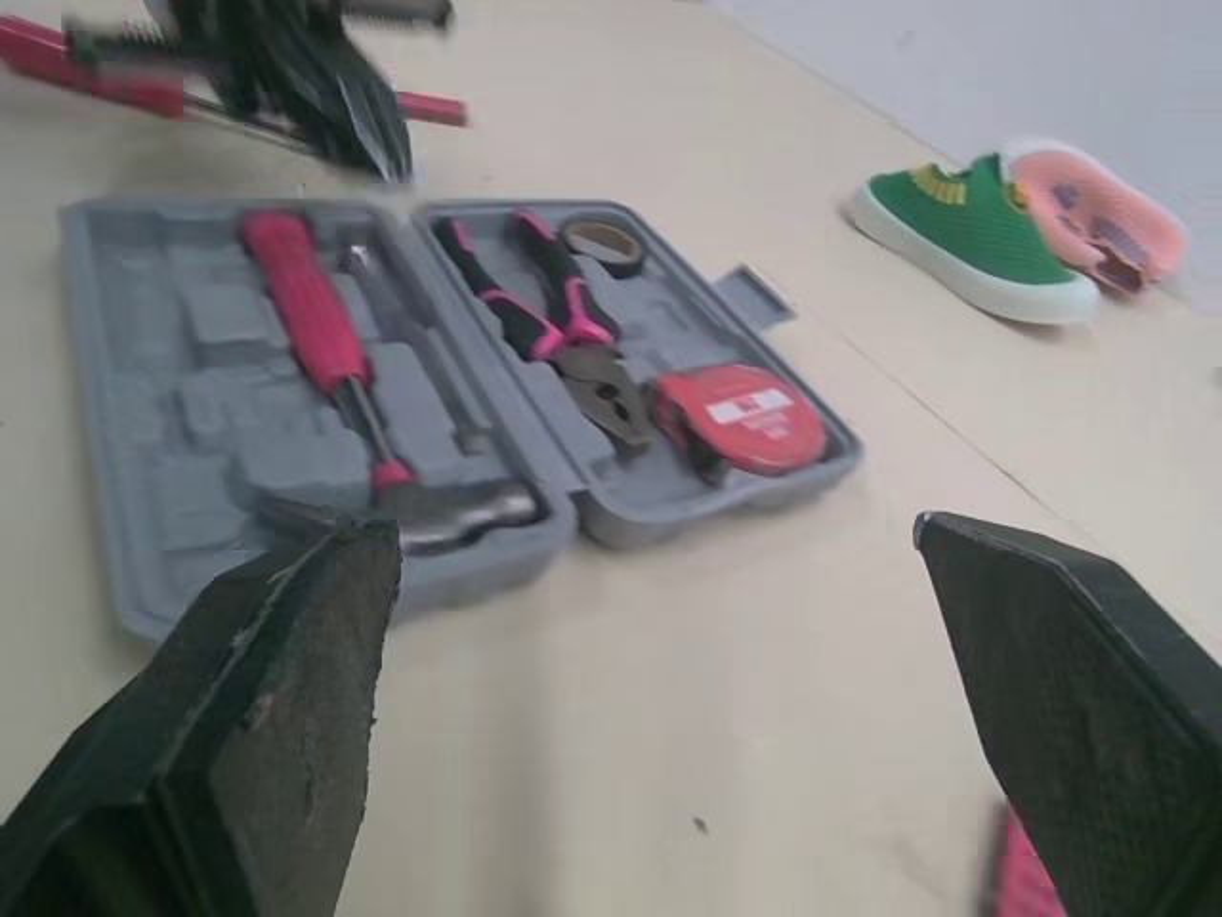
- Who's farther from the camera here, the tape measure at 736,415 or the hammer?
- the tape measure
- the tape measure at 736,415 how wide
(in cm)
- 6.0cm
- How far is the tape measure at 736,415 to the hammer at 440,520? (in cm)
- 11.8cm
